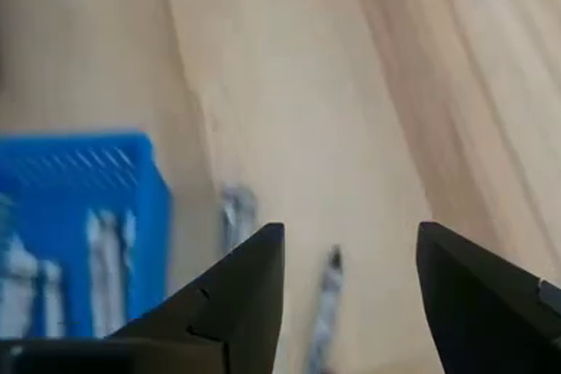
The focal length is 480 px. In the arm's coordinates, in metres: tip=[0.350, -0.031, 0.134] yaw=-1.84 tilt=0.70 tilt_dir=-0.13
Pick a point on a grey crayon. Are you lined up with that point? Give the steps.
Grey crayon: pixel (332, 284)
Going straight down, the gripper lands at: (362, 284)
Offset right in the image ~ -0.015 m
Offset up in the image ~ 0.000 m
Image right, in the arm's axes = (cos(yaw), sin(yaw)) = (cos(-1.84), sin(-1.84)) = (-0.266, -0.964)
Image up, in the arm's axes = (-sin(yaw), cos(yaw)) = (0.964, -0.266)
Move = offset right * image right + offset up * image up = -0.015 * (-0.266, -0.964) + 0.000 * (0.964, -0.266) = (0.004, 0.014) m
New position = tip + move = (0.350, -0.031) + (0.004, 0.014) = (0.354, -0.017) m
Distance to move = sqrt(0.004**2 + 0.014**2) = 0.015 m
Lined up (within 0.02 m)? 0.015 < 0.02, so yes
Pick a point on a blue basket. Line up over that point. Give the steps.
Blue basket: pixel (8, 184)
Going straight down, the gripper lands at: (362, 284)
Offset right in the image ~ -0.186 m
Offset up in the image ~ 0.050 m
Image right, in the arm's axes = (cos(yaw), sin(yaw)) = (cos(-1.84), sin(-1.84)) = (-0.266, -0.964)
Image up, in the arm's axes = (-sin(yaw), cos(yaw)) = (0.964, -0.266)
Move = offset right * image right + offset up * image up = -0.186 * (-0.266, -0.964) + 0.050 * (0.964, -0.266) = (0.098, 0.166) m
New position = tip + move = (0.350, -0.031) + (0.098, 0.166) = (0.448, 0.135) m
Distance to move = sqrt(0.098**2 + 0.166**2) = 0.193 m
Lined up before moving (within 0.02 m)? 0.193 >= 0.02, so no
